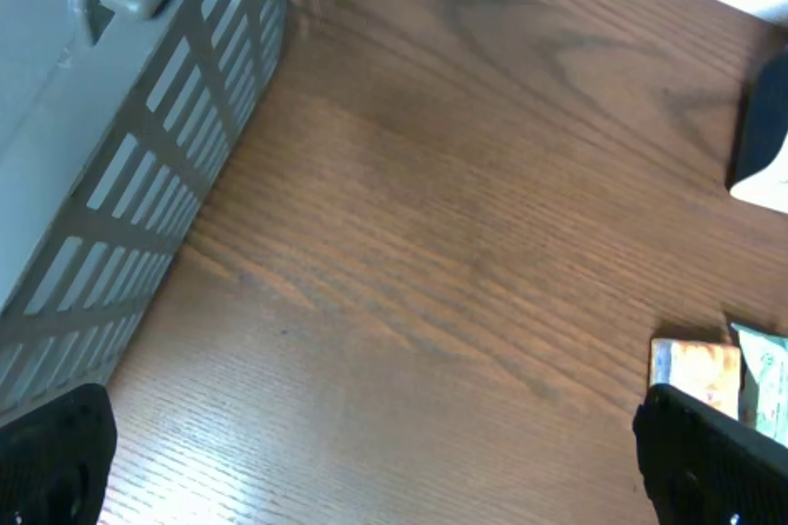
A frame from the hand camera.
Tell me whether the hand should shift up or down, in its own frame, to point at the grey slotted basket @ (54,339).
Down.
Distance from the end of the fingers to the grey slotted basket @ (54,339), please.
~14.9 centimetres.
